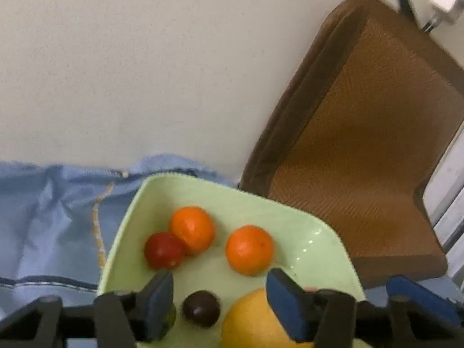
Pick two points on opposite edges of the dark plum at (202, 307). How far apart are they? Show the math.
Real size ≈ 2.3 cm
Endpoints: (192, 324), (211, 293)
Size in the image = √((211 − 192)² + (324 − 293)²) = 36 px
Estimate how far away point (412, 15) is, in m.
0.30
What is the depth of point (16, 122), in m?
0.24
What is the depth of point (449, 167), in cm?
51.0
